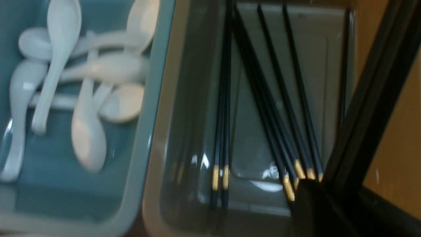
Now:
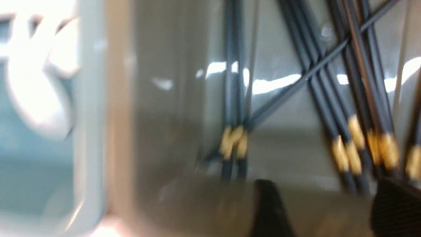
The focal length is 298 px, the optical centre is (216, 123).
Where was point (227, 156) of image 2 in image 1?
[214, 186]
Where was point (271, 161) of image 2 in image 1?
[244, 191]
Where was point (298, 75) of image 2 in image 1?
[262, 135]
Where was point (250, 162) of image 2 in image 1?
[230, 192]
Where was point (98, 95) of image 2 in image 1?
[150, 129]
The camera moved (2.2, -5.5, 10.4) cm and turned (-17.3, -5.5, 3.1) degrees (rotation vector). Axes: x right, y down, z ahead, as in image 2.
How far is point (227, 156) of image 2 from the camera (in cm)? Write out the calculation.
Same point in image 1: (214, 186)
Lens distortion: small
Corrected for the turn = (214, 186) rotated by (17.3, 5.5, -3.1) degrees = (244, 94)
Disparity in y = 94 - 156 = -62 px
Pixels from centre = 94 - 123 = -29 px
Depth = (focal length · move down - pixels from centre · move ahead) / disparity = (298 · (-5.5) - (-29) · 10.4) / (-62) = (-1639 - (-301.6)) / (-62) = -1337.4 / (-62) = 21.6 cm
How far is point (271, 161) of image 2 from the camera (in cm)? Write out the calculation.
Same point in image 1: (244, 191)
Lens distortion: small
Corrected for the turn = (244, 191) rotated by (17.3, 5.5, -3.1) degrees = (274, 98)
Disparity in y = 98 - 161 = -63 px
Pixels from centre = 98 - 123 = -25 px
Depth = (focal length · move down - pixels from centre · move ahead) / disparity = (298 · (-5.5) - (-25) · 10.4) / (-63) = (-1639 - (-260)) / (-63) = -1379 / (-63) = 21.9 cm
